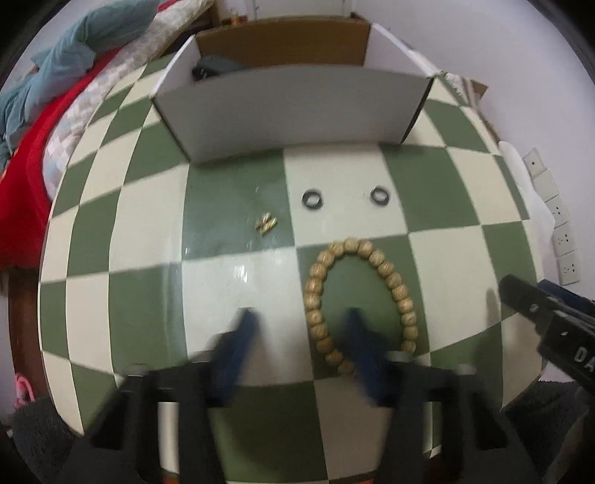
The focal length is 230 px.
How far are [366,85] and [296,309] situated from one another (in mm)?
146

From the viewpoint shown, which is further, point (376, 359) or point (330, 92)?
point (330, 92)

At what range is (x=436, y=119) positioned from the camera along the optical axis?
7.08 inches

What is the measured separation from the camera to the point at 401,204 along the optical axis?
0.149m

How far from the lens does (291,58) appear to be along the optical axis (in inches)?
6.85

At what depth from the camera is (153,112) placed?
0.617 ft

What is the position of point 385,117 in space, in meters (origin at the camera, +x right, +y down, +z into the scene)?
(0.063, -0.099, 0.137)

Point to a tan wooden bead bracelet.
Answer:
(353, 298)

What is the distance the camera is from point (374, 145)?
16.5cm

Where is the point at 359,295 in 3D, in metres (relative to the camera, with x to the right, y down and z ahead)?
(0.036, 0.025, 0.132)

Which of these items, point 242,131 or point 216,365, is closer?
point 216,365

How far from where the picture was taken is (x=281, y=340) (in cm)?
12.5

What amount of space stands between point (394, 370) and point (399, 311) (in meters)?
0.060

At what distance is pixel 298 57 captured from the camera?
173 millimetres

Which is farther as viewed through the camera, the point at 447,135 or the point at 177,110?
the point at 447,135

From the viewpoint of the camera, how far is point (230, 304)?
0.430 feet

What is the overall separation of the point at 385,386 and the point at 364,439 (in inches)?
3.19

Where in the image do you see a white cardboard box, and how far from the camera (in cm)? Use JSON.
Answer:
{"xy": [290, 108], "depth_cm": 12.6}
